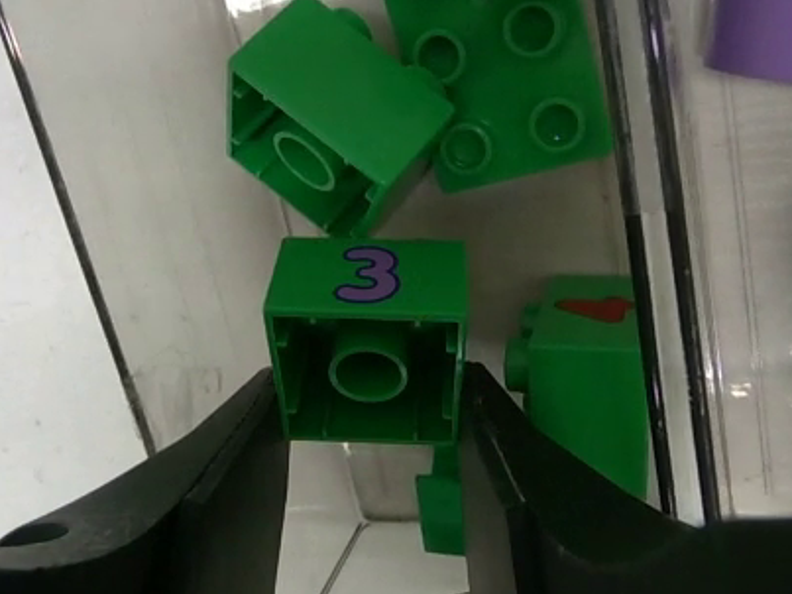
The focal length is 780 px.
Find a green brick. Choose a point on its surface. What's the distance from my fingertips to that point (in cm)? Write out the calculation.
Where the fingertips would meet: at (375, 382), depth ≈ 14.9 cm
Green brick: at (366, 319), depth ≈ 12.6 cm
Forward = object depth − fingertip depth = 12.6 − 14.9 = -2.3 cm
Right of the fingertips ≈ -0.1 cm
Down from the fingertips ≈ -1.3 cm
Total distance = √(forward² + right² + down²) = √((-2.3)² + (-0.1)² + (-1.3)²) = 2.6 cm
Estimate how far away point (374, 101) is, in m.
0.112
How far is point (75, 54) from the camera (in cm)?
16.8
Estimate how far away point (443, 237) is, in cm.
15.5
